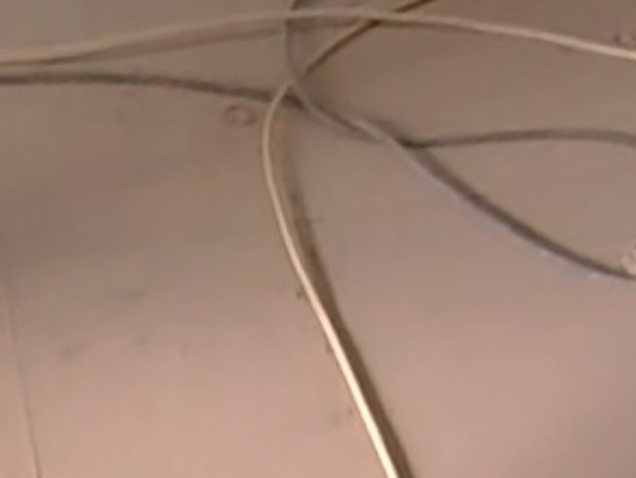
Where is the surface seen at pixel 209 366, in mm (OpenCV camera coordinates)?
(-82, 95, 935)

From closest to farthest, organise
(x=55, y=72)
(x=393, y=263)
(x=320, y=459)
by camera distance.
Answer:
(x=320, y=459), (x=393, y=263), (x=55, y=72)

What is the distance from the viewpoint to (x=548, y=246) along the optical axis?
1072 millimetres

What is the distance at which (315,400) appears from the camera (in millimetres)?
919

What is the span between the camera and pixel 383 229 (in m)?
1.071

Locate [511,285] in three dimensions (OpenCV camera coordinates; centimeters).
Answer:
(16.1, 3.8, 103.8)

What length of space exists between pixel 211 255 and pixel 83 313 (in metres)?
0.118

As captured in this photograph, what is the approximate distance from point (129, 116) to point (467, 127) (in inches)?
12.64

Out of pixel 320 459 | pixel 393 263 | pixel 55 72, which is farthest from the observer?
pixel 55 72

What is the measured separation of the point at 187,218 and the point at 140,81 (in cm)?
20.6

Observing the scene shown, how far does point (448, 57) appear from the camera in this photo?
124.5 centimetres

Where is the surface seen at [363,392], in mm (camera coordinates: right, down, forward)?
(34, 115, 946)

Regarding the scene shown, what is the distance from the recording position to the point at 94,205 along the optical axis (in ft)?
3.500

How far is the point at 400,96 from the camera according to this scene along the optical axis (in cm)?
118.3

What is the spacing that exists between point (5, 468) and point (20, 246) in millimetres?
222

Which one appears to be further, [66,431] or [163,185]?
[163,185]

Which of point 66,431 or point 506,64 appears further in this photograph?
point 506,64

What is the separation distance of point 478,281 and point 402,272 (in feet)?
0.209

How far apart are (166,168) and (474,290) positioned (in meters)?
0.295

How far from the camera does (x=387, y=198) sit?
109.2 cm

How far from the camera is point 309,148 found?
112.5cm

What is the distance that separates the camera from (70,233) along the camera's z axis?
3.412 ft
